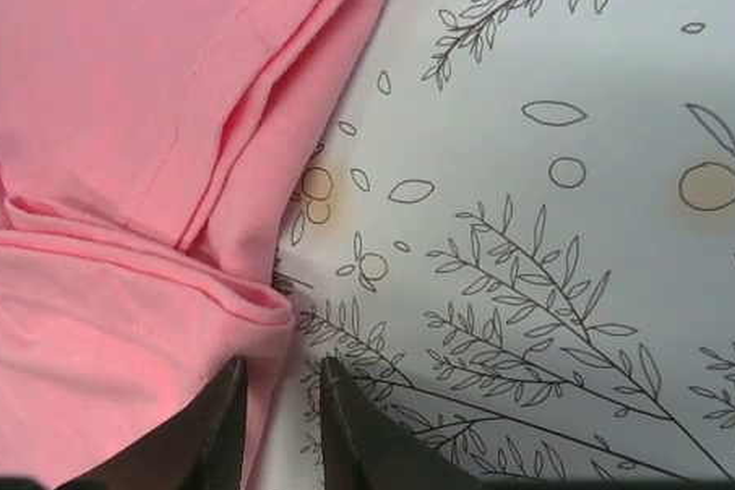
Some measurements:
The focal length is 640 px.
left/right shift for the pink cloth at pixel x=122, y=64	Left: 4.5cm
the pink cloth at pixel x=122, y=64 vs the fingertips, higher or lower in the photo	Higher
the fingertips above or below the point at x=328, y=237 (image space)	Below
